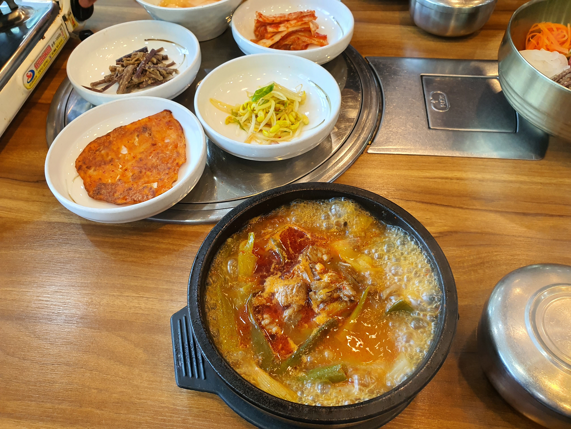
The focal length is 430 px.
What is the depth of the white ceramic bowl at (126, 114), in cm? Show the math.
Endpoints: (46, 159), (206, 159)
Real size ≈ 14.9 cm
Apparent size = 206 − 46 = 160 px
Distance = focal length × real size ÷ apparent size = 430 × 14.9 ÷ 160 = 40.0 cm
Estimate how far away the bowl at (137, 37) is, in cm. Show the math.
Endpoints: (66, 66), (200, 55)
Real size ≈ 15.1 cm
Apparent size = √((200 − 66)² + (66 − 55)²) = 134 px
Distance = focal length × real size ÷ apparent size = 430 × 15.1 ÷ 134 = 48.5 cm
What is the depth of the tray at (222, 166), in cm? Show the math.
Endpoints: (47, 146), (357, 53)
Real size ≈ 36.9 cm
Apparent size = √((357 − 47)² + (146 − 53)²) = 324 px
Distance = focal length × real size ÷ apparent size = 430 × 36.9 ÷ 324 = 49.0 cm
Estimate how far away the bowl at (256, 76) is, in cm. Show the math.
Endpoints: (194, 106), (340, 106)
Real size ≈ 15.0 cm
Apparent size = 340 − 194 = 146 px
Distance = focal length × real size ÷ apparent size = 430 × 15.0 ÷ 146 = 44.2 cm
